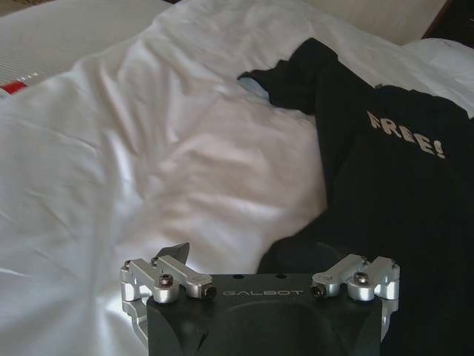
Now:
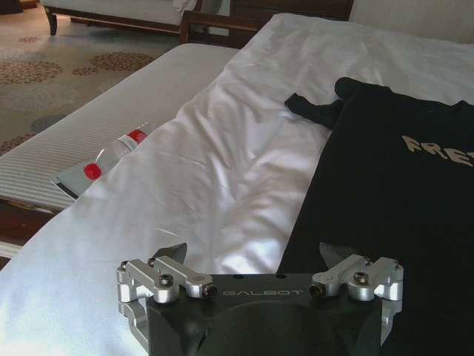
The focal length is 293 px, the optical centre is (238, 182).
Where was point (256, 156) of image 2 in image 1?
[180, 139]
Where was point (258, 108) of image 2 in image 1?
[187, 76]
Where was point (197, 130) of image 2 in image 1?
[95, 94]
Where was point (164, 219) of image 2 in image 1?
[2, 243]
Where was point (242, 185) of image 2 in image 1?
[155, 179]
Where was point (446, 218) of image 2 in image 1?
[397, 237]
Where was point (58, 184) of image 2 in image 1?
out of view
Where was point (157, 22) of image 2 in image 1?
out of view
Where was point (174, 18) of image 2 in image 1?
out of view
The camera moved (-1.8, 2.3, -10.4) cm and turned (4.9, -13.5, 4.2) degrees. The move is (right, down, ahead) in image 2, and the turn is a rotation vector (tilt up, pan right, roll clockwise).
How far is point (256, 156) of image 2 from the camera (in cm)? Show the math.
In image 1: (180, 139)
Lens distortion: small
Without the rotation = (180, 139) rotated by (-4.9, 13.5, -4.2) degrees = (248, 167)
Parallax in y = 167 - 156 = 11 px
Pixels from centre = 167 - 182 = -15 px
Depth = (focal length * move down - pixels from centre * move ahead) / parallax = (293 * 2.3 - (-15) * (-10.4)) / 11 = (673.9 - 156) / 11 = 517.9 / 11 = 47.1 cm
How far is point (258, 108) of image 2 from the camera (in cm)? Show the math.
In image 1: (187, 76)
Lens distortion: small
Without the rotation = (187, 76) rotated by (-4.9, 13.5, -4.2) degrees = (251, 106)
Parallax in x = 251 - 258 = -7 px, too small to triangulate
Estimated depth: about 54.7 cm
